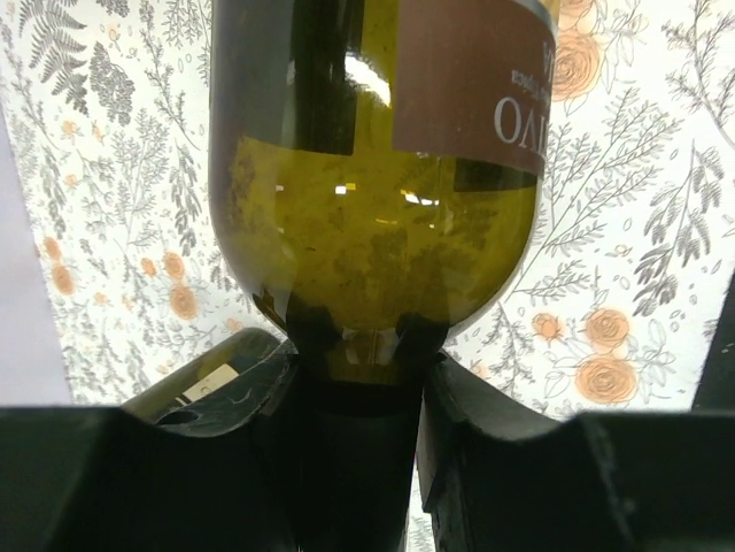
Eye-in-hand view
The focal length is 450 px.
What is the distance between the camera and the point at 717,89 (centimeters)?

It's 25 centimeters away.

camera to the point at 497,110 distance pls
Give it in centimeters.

Looks like 8 centimeters.

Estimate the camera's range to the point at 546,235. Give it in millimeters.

Maybe 309 millimeters.

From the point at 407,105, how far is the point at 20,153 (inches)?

24 inches or so.

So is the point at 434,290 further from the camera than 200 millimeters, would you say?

No.

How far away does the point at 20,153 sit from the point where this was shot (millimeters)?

516 millimeters or so.

